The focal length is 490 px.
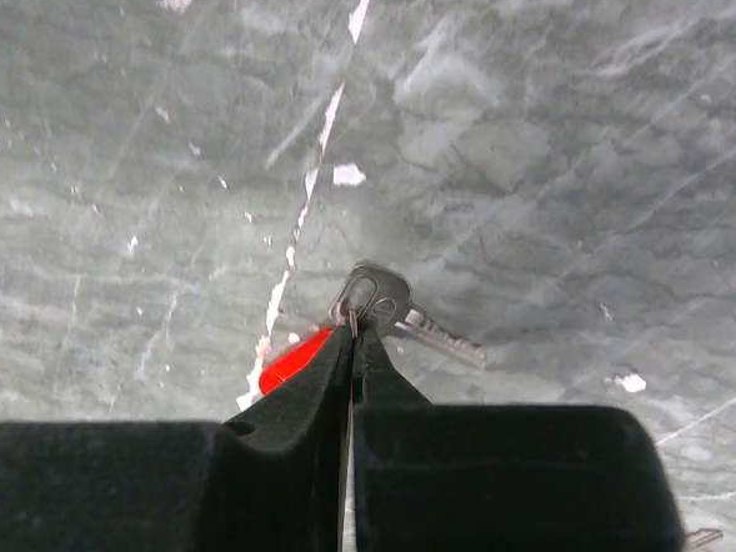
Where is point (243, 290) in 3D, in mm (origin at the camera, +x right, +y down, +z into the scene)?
(-40, 5, 159)

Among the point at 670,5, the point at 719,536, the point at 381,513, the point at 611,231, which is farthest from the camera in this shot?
the point at 719,536

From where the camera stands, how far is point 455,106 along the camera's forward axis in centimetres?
12.3

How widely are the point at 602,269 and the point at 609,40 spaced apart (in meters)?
0.060

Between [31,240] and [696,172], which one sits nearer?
[696,172]

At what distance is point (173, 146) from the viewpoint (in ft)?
0.453

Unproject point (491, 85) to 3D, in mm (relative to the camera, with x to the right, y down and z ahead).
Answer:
(30, -46, 119)

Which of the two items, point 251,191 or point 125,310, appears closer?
point 251,191

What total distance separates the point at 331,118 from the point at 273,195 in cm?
2.8

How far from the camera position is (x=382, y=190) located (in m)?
0.136

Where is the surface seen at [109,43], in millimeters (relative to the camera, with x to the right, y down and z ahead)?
(-67, -60, 127)

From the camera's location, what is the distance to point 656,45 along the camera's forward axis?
11.0cm

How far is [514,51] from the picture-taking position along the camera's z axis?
0.115 metres

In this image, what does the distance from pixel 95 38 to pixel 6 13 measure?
0.076 feet

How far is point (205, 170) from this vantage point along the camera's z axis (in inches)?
5.52

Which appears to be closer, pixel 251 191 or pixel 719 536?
pixel 251 191

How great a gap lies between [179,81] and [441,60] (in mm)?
68

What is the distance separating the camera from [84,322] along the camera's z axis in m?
0.175

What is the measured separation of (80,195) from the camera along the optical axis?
15.0cm

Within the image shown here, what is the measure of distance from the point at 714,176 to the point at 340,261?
0.334ft

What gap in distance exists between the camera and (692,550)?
0.190 metres

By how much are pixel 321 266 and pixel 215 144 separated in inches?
1.81

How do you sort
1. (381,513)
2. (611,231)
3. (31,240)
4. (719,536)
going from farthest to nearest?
(719,536) > (31,240) > (611,231) > (381,513)
